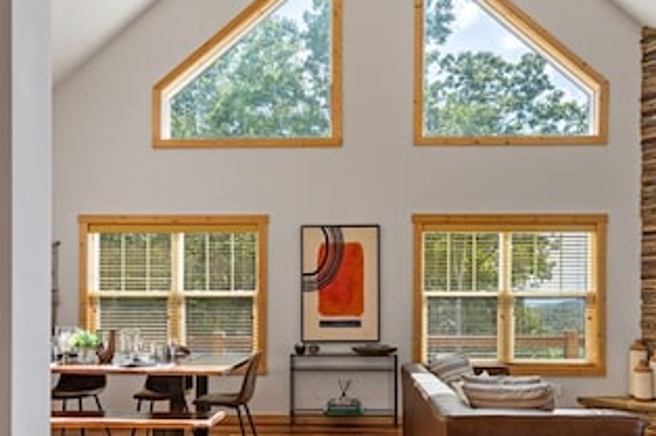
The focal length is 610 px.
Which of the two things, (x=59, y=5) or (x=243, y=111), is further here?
(x=243, y=111)

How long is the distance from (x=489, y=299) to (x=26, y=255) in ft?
17.9

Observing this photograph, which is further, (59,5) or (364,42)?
(364,42)

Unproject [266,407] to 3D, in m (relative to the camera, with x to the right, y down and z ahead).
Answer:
(-0.64, 1.99, 6.19)

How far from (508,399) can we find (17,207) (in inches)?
90.6

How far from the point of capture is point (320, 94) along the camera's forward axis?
669cm

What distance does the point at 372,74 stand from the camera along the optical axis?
21.8 ft

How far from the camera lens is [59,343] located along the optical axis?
450cm

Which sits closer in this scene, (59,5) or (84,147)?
(59,5)

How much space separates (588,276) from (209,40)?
15.3ft

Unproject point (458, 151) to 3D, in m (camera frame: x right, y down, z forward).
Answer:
(1.35, -0.66, 6.51)

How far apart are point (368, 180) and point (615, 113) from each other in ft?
8.55

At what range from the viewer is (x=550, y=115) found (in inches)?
259

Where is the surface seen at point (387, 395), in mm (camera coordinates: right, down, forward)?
(616, 1846, 6150)

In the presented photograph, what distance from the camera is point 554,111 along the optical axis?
657 centimetres

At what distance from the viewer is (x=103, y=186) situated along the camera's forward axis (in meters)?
6.58

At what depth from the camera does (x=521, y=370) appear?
243 inches

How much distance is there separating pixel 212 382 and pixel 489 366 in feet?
9.13

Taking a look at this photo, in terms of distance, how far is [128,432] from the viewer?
546cm

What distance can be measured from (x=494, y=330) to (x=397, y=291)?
3.58 ft

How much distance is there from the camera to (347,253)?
6350 millimetres
